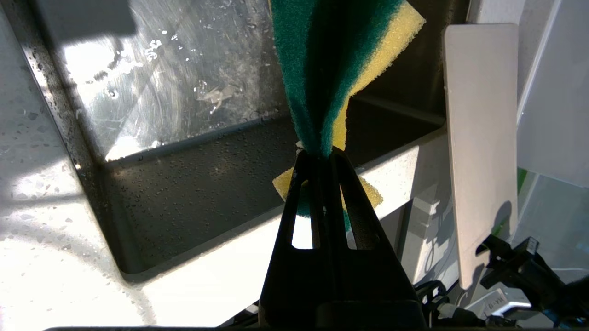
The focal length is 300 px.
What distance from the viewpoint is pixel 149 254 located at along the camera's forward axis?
0.865 ft

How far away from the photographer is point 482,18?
1.368 feet

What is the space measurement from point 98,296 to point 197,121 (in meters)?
0.276

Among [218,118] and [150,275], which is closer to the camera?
[150,275]

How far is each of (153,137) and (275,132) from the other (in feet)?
0.591

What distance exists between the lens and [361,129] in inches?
19.42

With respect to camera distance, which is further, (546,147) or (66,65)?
(546,147)

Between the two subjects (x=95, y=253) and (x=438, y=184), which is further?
(x=438, y=184)

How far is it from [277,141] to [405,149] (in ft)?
0.610

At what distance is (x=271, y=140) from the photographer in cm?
45.8

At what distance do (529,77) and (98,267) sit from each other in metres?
0.703

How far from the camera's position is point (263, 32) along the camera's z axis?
1.524 feet

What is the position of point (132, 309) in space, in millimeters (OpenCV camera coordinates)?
(-127, 109, 234)

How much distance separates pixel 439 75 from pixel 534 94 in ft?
0.719

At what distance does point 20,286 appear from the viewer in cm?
18.0

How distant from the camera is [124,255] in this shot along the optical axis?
254 mm

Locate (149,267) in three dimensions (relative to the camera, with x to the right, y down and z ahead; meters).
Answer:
(-0.122, 0.081, 0.250)

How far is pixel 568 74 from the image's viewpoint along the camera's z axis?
0.504 m

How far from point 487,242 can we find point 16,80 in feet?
1.968

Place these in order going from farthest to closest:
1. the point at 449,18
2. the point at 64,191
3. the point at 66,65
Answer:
the point at 449,18, the point at 66,65, the point at 64,191

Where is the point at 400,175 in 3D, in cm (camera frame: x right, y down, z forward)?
(15.2, 0.6, 42.7)

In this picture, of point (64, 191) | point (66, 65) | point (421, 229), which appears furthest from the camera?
point (421, 229)

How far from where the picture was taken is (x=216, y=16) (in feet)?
1.351
